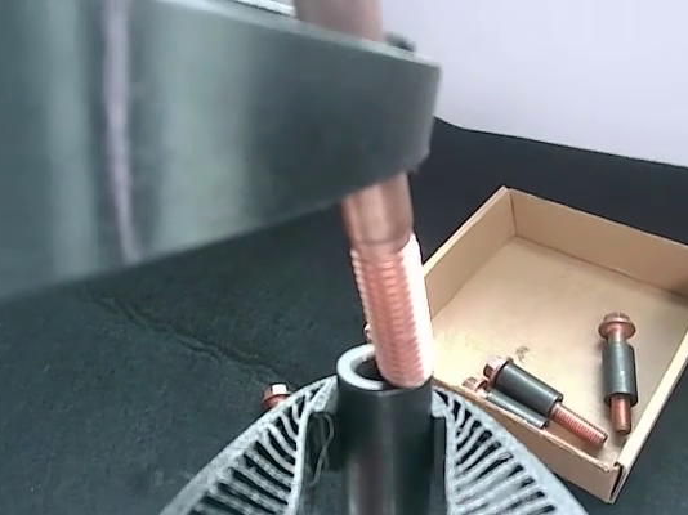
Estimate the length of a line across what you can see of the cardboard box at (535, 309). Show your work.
Actual span: about 15.7 cm
Edge pixels: (432, 255), (674, 383)
Span in the image = sqrt((674 - 432)^2 + (383 - 255)^2) = 274 px
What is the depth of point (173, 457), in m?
0.346
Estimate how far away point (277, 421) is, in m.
0.113
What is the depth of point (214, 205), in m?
0.065
